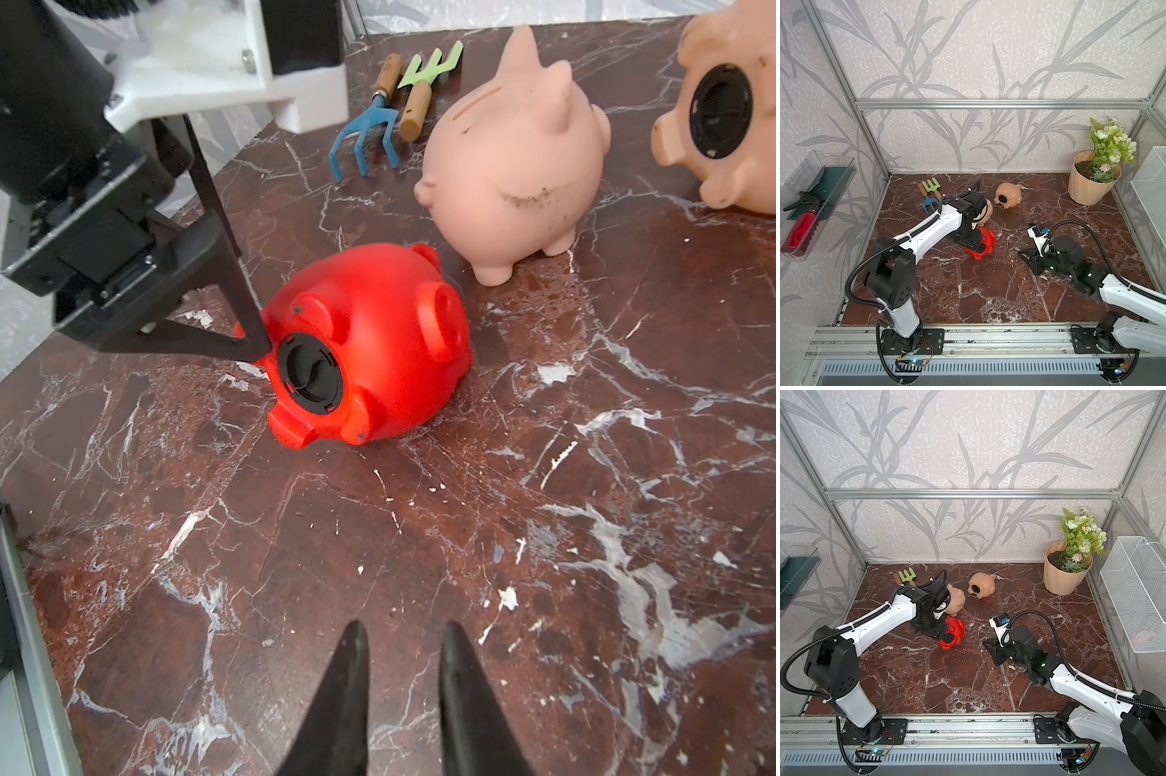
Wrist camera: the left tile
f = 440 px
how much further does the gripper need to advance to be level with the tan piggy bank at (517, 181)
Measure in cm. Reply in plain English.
The axial distance from the jaws to the tan piggy bank at (517, 181) is 22 centimetres.
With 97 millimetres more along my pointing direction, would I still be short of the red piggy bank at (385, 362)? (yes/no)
yes
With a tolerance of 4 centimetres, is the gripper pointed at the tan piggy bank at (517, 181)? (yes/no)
no
